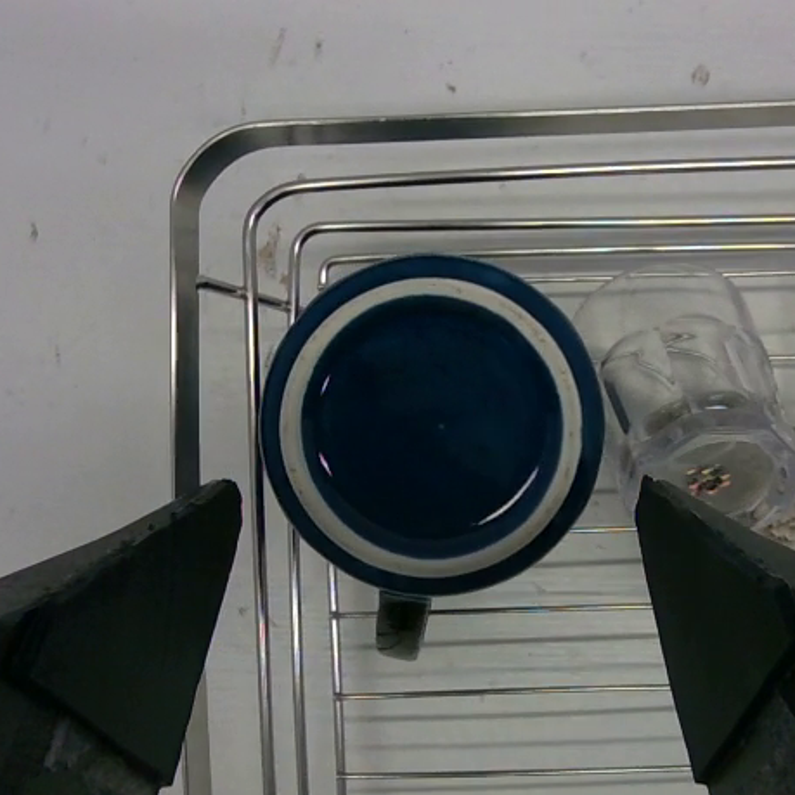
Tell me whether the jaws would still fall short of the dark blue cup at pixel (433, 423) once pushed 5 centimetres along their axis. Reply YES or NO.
NO
